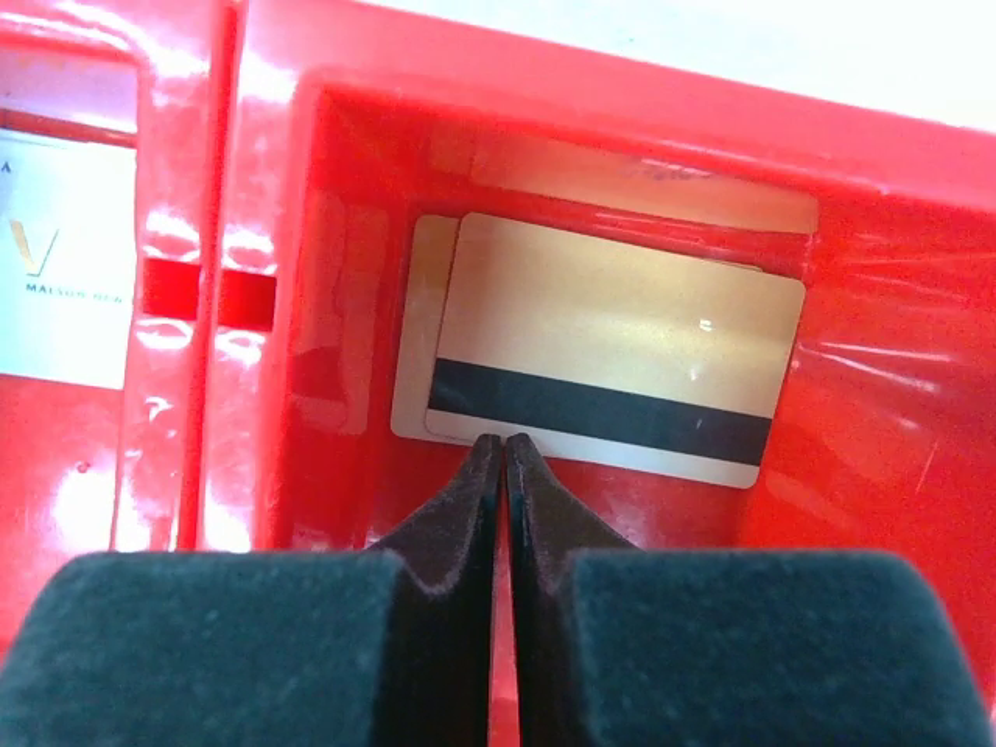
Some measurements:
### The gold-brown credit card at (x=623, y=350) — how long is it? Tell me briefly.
It's 3.7 inches long.

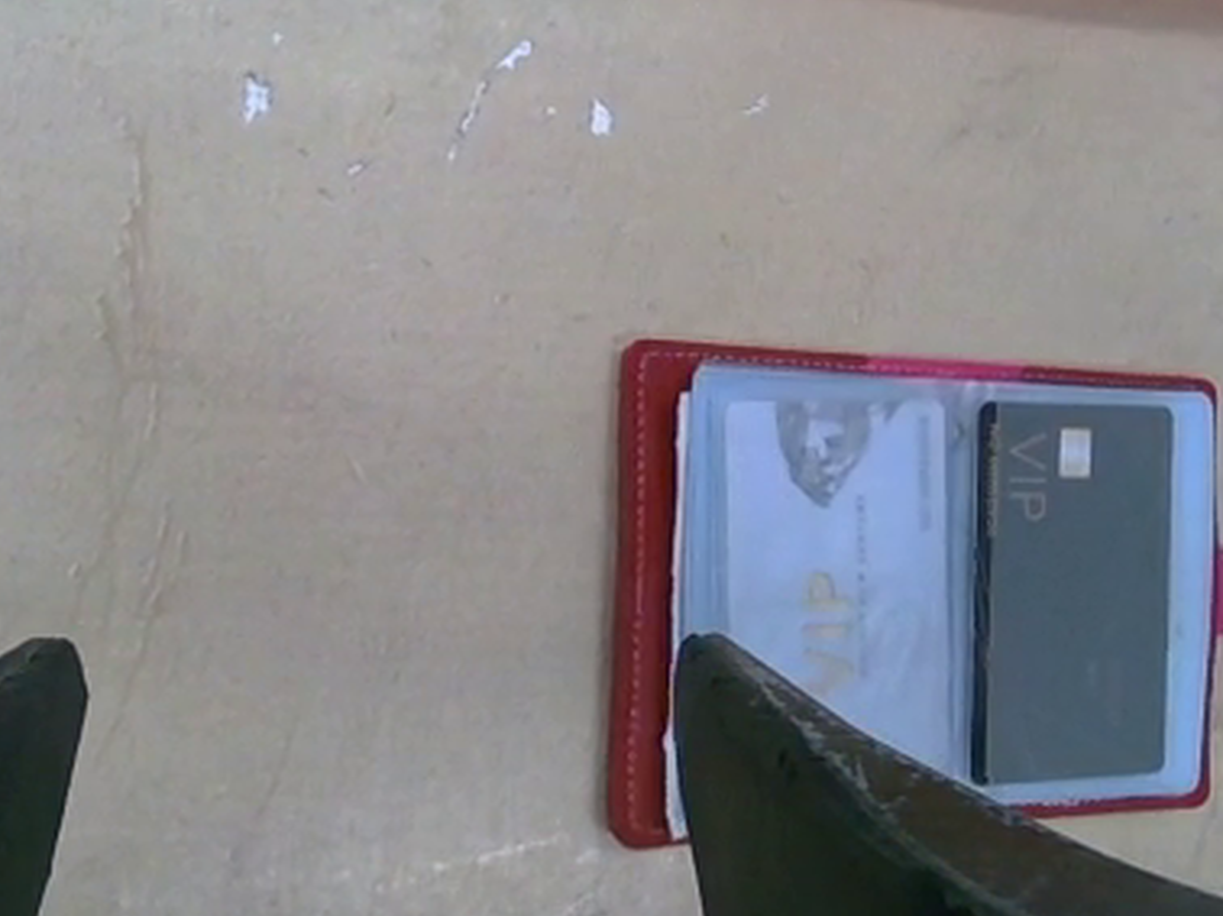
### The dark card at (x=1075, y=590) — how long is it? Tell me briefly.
It's 3.4 inches long.

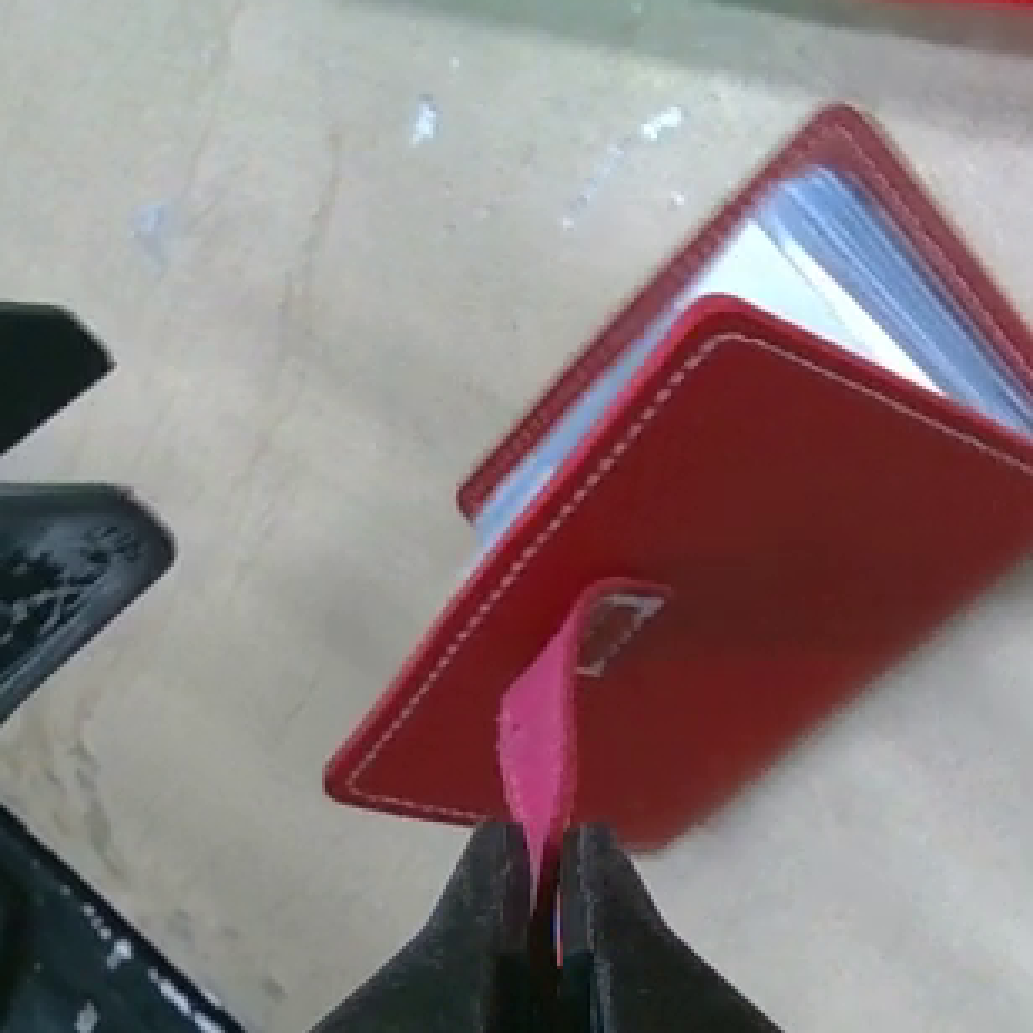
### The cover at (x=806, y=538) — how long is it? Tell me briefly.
It's 4.9 inches long.

